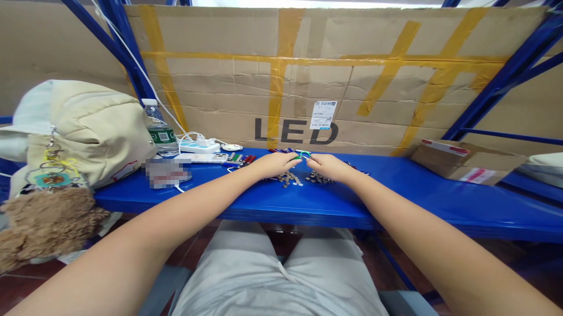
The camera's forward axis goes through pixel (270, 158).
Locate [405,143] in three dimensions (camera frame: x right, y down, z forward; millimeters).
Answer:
(551, -82, 566)

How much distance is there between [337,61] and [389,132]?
0.383m

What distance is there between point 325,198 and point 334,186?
0.056 meters

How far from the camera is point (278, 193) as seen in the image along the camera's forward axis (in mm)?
310

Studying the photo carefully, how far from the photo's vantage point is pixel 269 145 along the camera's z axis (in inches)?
24.00

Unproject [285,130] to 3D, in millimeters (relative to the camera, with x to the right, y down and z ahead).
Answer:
(62, -147, 558)

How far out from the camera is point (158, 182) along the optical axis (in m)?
0.332

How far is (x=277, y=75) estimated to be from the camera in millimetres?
441

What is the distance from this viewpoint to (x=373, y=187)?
252 mm

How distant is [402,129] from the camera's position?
53.0 cm

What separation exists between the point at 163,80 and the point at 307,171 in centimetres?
61.8

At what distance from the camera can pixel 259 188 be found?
313 mm

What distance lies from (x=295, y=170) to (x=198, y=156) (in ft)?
1.013

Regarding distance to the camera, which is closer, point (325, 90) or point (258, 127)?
point (325, 90)

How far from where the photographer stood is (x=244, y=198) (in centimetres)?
28.5

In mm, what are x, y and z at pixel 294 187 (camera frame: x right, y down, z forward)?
(58, 91, 332)

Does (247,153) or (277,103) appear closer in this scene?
(277,103)

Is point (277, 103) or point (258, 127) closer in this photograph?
point (277, 103)

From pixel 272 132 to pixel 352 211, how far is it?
16.85 inches

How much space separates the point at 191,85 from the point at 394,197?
27.02 inches

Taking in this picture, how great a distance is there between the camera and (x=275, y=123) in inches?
21.40
